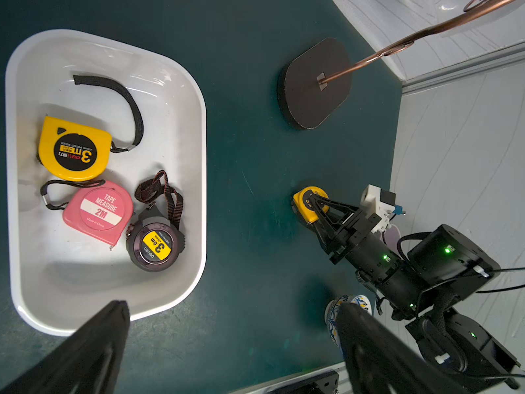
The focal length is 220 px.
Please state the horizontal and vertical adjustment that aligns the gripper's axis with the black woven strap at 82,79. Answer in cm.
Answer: left: 15.6 / up: 8.1
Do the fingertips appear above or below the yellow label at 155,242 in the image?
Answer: Below
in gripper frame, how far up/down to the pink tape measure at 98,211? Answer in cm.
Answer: down: 3.4
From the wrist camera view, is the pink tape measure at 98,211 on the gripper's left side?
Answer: Yes
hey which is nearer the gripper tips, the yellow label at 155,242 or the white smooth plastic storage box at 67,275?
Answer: yellow label
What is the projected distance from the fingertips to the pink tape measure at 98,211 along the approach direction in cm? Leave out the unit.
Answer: 13.6
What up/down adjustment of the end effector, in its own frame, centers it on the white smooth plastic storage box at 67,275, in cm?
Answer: down: 9.3
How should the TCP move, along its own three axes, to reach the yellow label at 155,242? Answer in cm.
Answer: left: 8.9 / down: 7.2 / forward: 13.5
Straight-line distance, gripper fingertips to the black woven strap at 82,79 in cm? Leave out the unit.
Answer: 25.9
